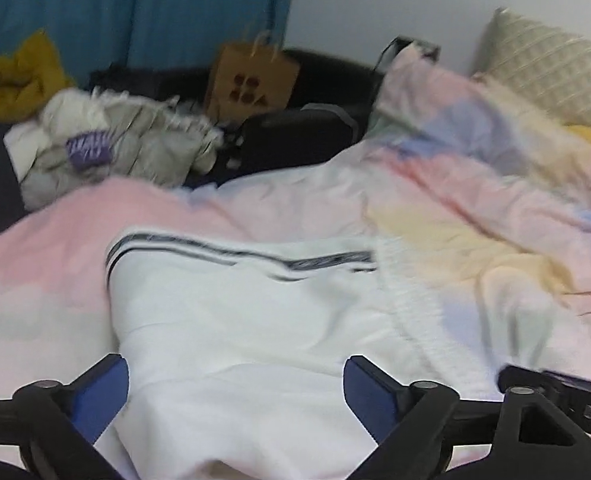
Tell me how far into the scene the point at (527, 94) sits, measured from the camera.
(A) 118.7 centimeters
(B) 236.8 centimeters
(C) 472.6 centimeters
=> A
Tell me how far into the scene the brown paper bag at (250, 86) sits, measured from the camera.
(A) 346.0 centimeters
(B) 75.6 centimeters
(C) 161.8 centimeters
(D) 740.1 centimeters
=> C
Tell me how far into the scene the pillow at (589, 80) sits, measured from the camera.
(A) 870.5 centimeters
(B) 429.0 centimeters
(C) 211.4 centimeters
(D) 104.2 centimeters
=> D
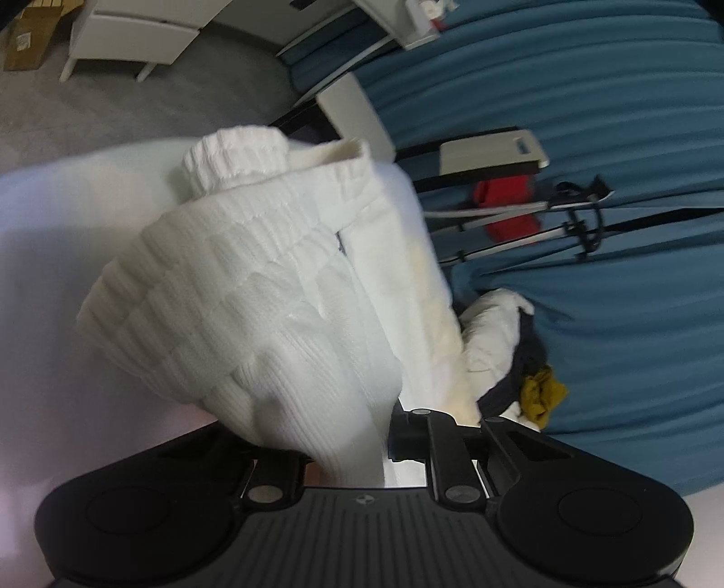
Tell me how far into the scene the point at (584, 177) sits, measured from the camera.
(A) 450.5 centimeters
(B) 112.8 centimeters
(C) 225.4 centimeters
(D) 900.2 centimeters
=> B
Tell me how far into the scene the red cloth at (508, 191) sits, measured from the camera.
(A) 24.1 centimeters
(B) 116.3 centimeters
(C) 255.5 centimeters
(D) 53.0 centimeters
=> B
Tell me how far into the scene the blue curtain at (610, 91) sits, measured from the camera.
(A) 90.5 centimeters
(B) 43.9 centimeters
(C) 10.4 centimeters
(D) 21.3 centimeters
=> A
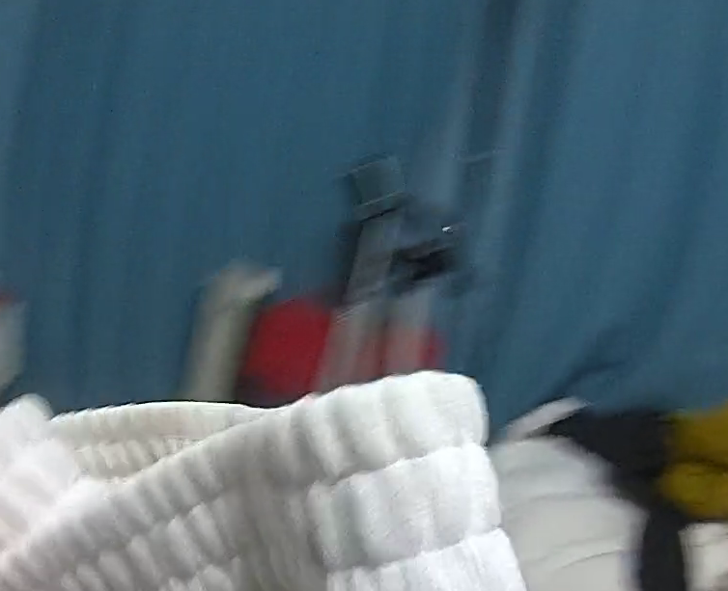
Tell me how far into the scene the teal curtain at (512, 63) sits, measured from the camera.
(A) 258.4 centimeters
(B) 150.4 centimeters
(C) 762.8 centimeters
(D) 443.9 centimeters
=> B
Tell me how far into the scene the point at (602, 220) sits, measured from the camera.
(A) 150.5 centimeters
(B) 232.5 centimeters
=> A
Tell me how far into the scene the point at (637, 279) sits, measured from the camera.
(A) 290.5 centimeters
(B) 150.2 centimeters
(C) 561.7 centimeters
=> B
